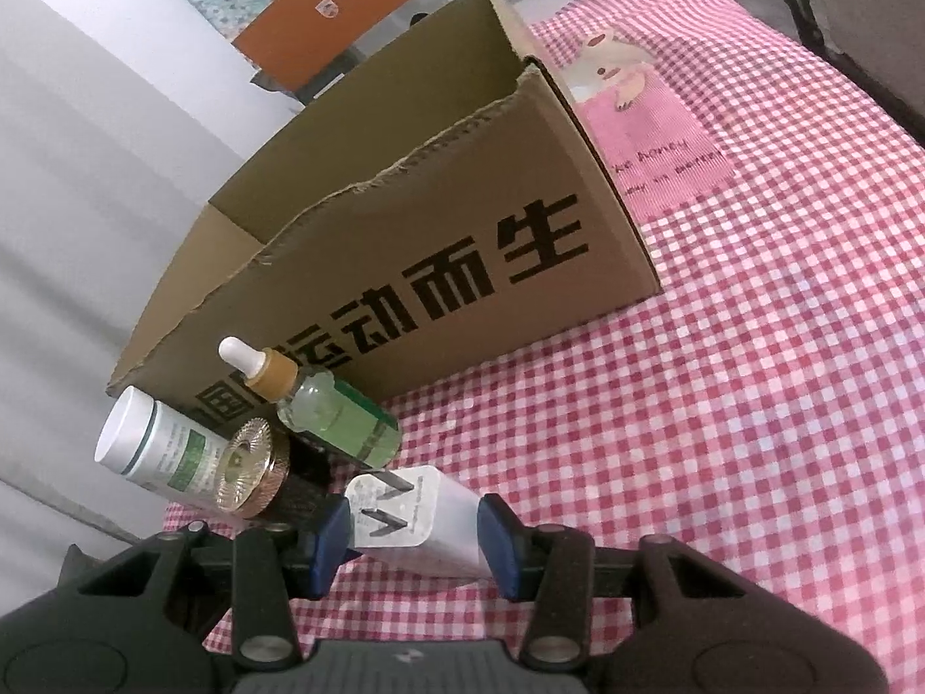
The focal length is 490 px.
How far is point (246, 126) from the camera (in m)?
1.400
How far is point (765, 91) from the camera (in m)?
0.180
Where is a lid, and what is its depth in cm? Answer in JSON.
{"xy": [256, 459], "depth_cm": 24.4}
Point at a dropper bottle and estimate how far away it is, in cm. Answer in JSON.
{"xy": [318, 405], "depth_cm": 21.4}
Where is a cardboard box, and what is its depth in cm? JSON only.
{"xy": [434, 219], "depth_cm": 16.2}
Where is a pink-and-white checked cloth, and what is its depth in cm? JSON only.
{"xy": [747, 414], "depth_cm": 13.7}
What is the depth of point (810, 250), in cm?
14.0
